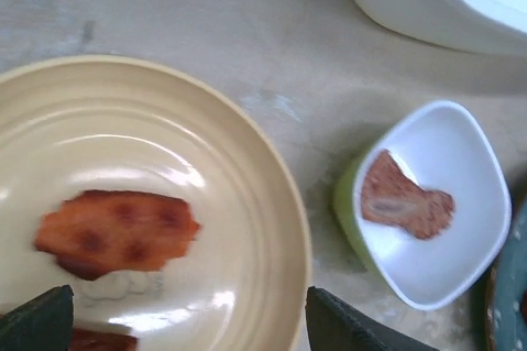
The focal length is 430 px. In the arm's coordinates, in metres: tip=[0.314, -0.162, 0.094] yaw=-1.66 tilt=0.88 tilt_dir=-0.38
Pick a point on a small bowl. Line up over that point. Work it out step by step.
Small bowl: pixel (440, 146)
Spot straight below the gripper: (149, 273)
Error right in the picture ~ 0.176 m
Error up in the picture ~ 0.071 m
Picture right, in the arm's axes = (cos(yaw), sin(yaw)) = (cos(-1.66), sin(-1.66)) = (-0.089, -0.996)
Picture up, in the arm's axes = (-sin(yaw), cos(yaw)) = (0.996, -0.089)
Move = error right * picture right + error up * picture up = 0.176 * (-0.089, -0.996) + 0.071 * (0.996, -0.089) = (0.055, -0.182) m
Goal = tip + move = (0.314, -0.162) + (0.055, -0.182) = (0.369, -0.344) m
Length of the move = sqrt(0.055**2 + (-0.182)**2) = 0.190 m
Lined up to begin with (within 0.02 m)? 0.190 >= 0.02, so no
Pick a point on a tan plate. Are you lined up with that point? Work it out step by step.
Tan plate: pixel (56, 128)
Spot straight below the gripper: (149, 273)
Error right in the picture ~ -0.042 m
Error up in the picture ~ 0.070 m
Picture right, in the arm's axes = (cos(yaw), sin(yaw)) = (cos(-1.66), sin(-1.66)) = (-0.089, -0.996)
Picture up, in the arm's axes = (-sin(yaw), cos(yaw)) = (0.996, -0.089)
Move = error right * picture right + error up * picture up = -0.042 * (-0.089, -0.996) + 0.070 * (0.996, -0.089) = (0.073, 0.036) m
Goal = tip + move = (0.314, -0.162) + (0.073, 0.036) = (0.387, -0.126) m
Length of the move = sqrt(0.073**2 + 0.036**2) = 0.081 m
Lined up (within 0.02 m)? 0.081 >= 0.02, so no
